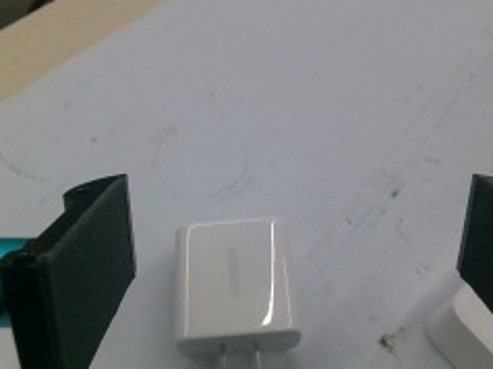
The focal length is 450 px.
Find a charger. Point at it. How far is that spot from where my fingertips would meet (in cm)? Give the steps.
Where the fingertips would meet: at (295, 226), depth ≈ 11.4 cm
Charger: at (233, 303), depth ≈ 16.7 cm
Ahead = object depth − fingertip depth = 16.7 − 11.4 = 5.3 cm
Right of the fingertips ≈ -1.8 cm
Down from the fingertips ≈ 3.2 cm
Distance = √(ahead² + right² + down²) = √(5.3² + (-1.8)² + 3.2²) = 6.4 cm
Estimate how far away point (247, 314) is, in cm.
16.4
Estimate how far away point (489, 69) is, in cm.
27.7
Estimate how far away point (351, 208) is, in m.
0.22
